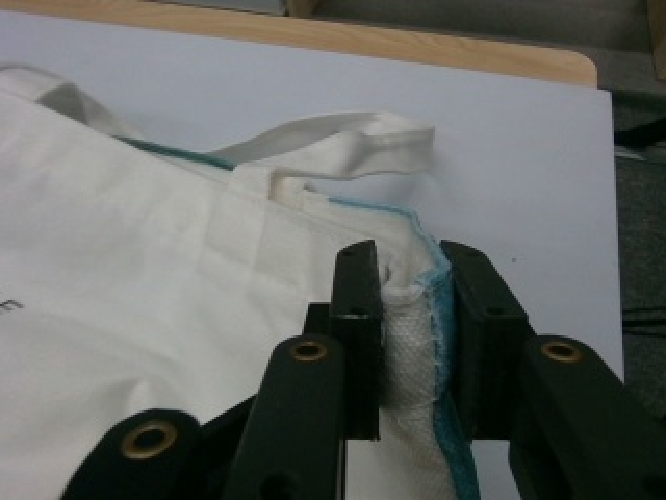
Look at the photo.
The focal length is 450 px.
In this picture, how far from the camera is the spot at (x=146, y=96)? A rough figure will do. 0.35 m
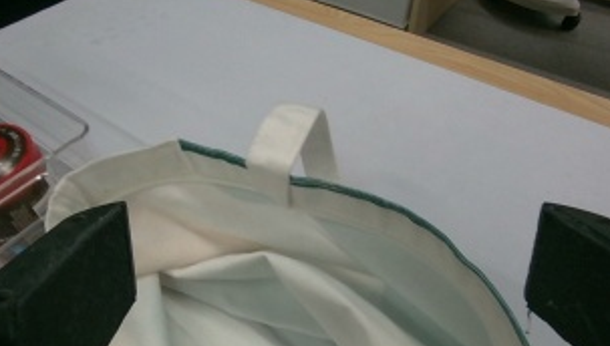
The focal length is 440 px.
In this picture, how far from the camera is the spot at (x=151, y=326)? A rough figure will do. 0.23 m
